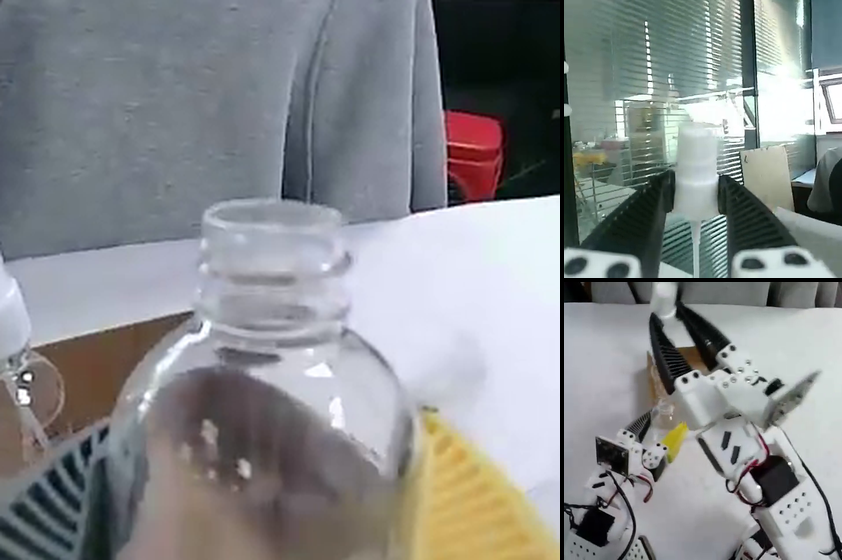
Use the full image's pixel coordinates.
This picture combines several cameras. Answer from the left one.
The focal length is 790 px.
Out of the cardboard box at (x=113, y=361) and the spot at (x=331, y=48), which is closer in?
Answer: The cardboard box at (x=113, y=361)
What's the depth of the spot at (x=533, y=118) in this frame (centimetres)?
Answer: 222.6 cm
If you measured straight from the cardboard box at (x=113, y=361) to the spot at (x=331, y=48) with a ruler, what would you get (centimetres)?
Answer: 27.4 cm
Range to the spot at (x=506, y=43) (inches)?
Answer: 84.1 in
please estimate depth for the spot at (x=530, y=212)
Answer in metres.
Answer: 0.637 m
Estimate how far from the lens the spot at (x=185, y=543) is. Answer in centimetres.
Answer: 10.3 cm
